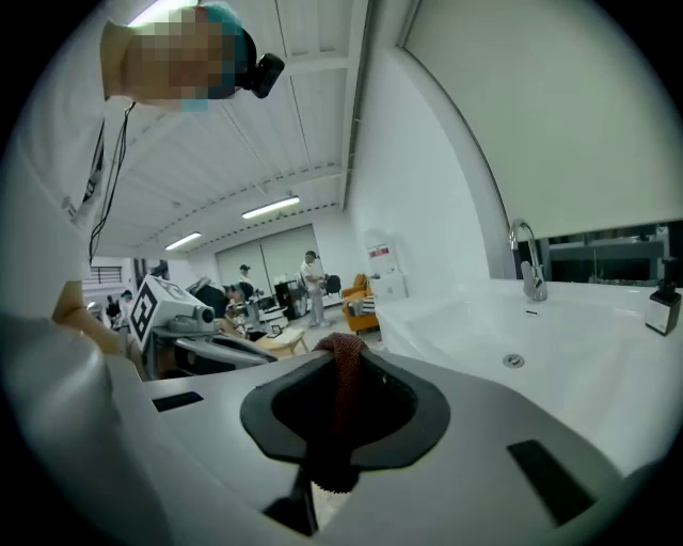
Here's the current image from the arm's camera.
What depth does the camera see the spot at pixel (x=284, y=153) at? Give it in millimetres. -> 1959 mm.
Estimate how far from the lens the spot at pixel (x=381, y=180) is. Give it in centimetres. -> 152.7 cm.
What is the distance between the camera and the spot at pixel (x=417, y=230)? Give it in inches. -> 44.3 in.
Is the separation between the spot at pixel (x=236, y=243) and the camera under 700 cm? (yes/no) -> Yes.
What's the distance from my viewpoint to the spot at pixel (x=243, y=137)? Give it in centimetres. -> 141.0 cm.
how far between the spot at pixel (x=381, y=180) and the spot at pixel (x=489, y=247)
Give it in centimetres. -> 129.5 cm.
